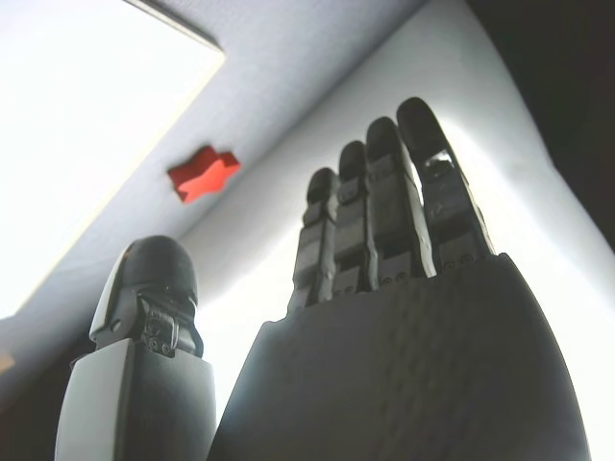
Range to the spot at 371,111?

Depth: 34.6 cm.

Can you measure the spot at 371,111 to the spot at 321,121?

Around 5.9 cm, point to point.

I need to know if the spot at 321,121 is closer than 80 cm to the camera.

yes

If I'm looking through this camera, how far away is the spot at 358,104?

Estimated at 34.6 cm.

